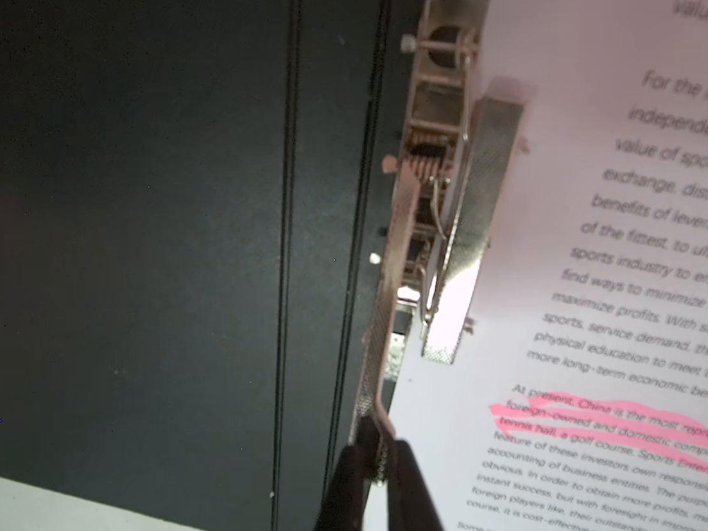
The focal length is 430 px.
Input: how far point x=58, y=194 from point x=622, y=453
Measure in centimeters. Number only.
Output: 18.1
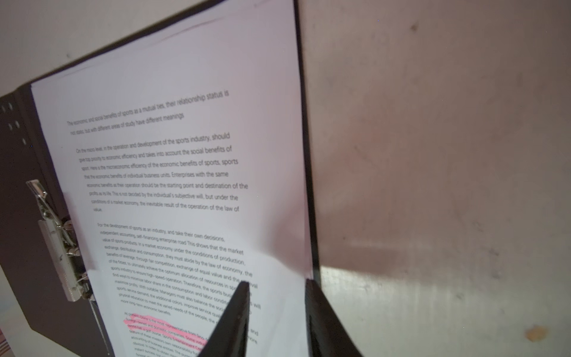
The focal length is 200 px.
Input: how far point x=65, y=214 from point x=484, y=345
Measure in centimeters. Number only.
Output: 30.7
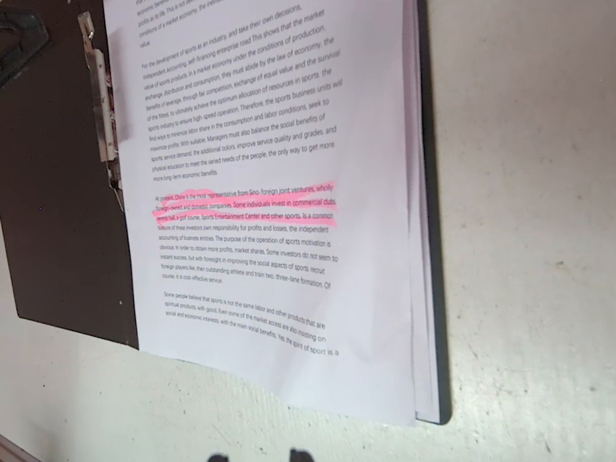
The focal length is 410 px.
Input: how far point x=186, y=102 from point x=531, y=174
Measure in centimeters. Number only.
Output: 19.1
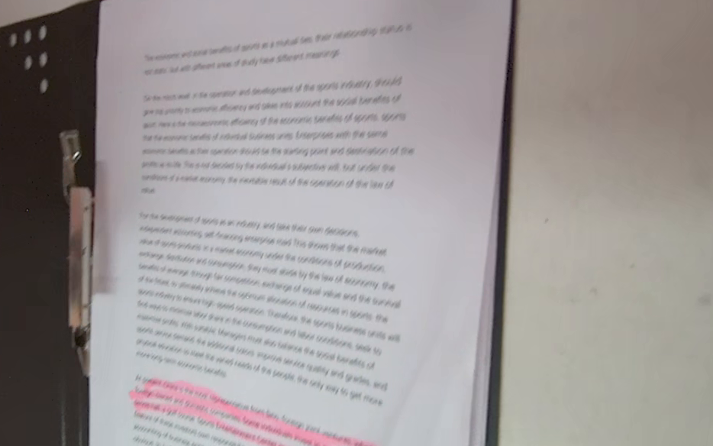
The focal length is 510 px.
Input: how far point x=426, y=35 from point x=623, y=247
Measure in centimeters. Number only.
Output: 10.0
